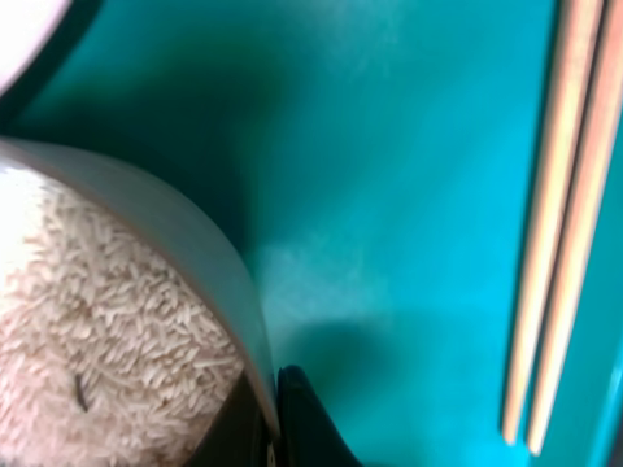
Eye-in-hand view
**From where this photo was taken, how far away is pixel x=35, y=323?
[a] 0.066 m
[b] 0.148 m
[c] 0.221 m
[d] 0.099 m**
d

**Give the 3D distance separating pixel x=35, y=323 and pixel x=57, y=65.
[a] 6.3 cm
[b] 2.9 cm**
a

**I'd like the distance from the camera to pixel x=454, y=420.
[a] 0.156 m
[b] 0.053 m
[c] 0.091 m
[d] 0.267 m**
a

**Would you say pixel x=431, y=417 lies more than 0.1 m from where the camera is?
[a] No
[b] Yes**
b

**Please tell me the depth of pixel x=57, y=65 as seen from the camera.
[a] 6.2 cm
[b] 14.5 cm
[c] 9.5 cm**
c

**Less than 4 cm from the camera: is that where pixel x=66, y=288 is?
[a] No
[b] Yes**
a

